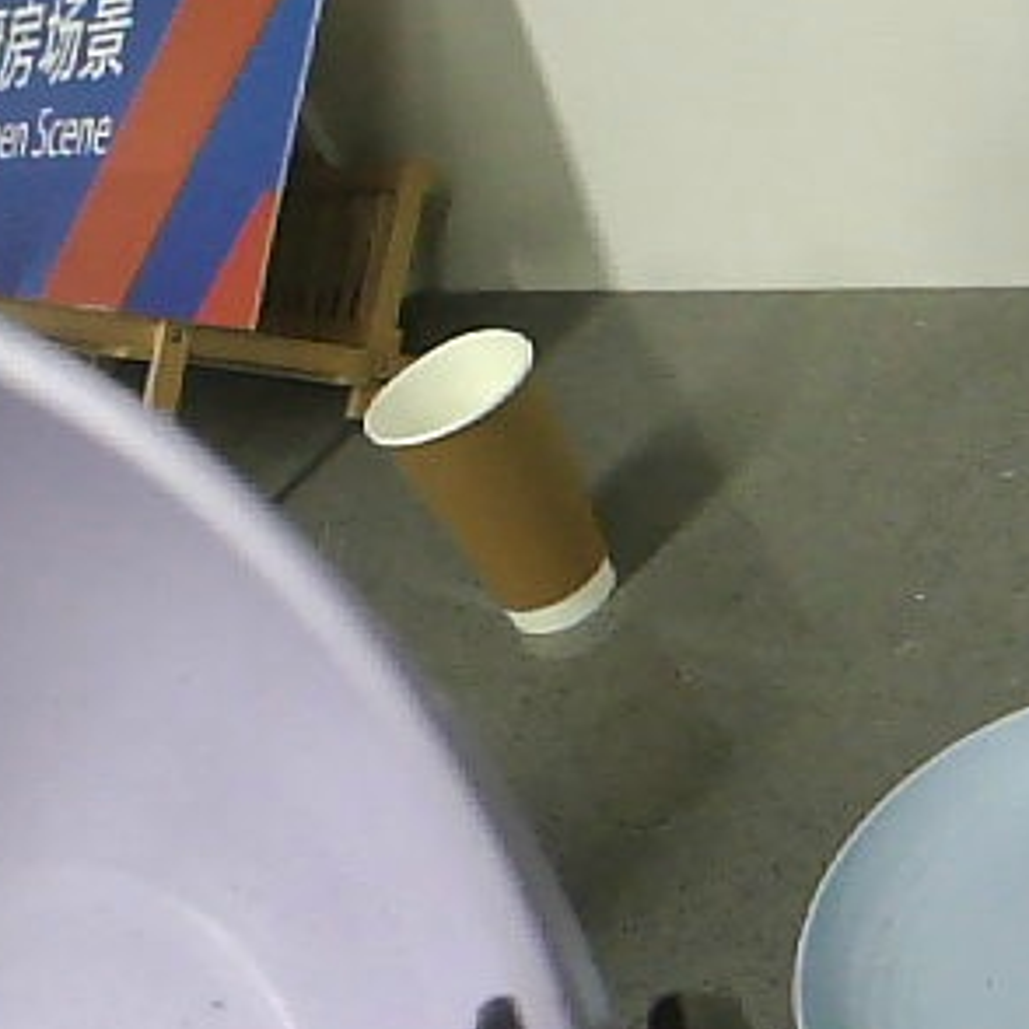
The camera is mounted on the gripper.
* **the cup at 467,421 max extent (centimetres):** 14.6
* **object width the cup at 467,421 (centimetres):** 7.0
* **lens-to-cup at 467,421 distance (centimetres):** 77.1
